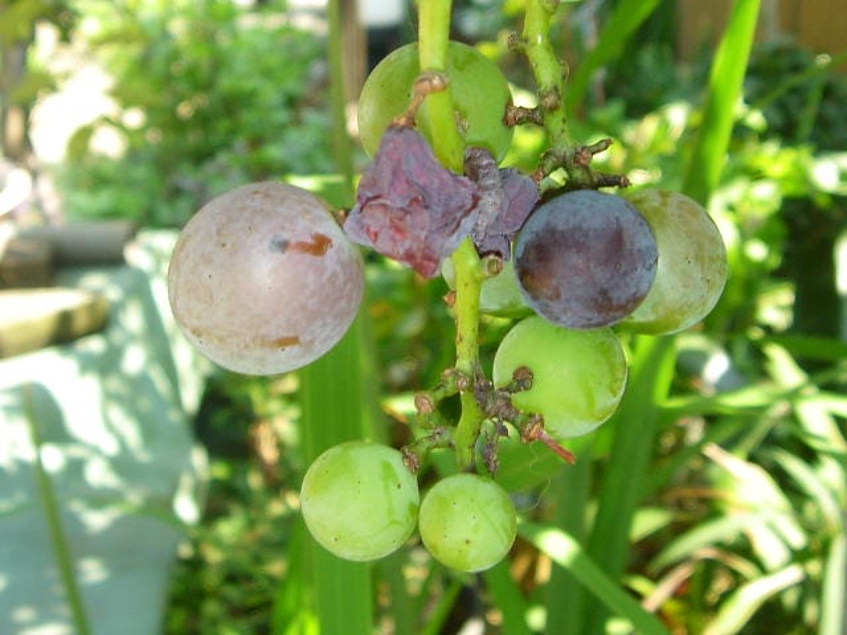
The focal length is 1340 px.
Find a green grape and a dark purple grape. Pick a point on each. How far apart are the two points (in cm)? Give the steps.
Green grape: pixel (465, 90), depth ≈ 12.8 cm
Dark purple grape: pixel (585, 259), depth ≈ 12.0 cm
Gap in the image plane ≈ 2.0 cm
Depth gap = 12.8 − 12.0 = 0.8 cm
Total distance = √(gap in the image plane² + depth gap²) = √(2.0² + 0.8²) = 2.2 cm
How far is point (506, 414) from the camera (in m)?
0.122
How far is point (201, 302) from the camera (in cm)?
11.5
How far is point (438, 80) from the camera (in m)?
0.104
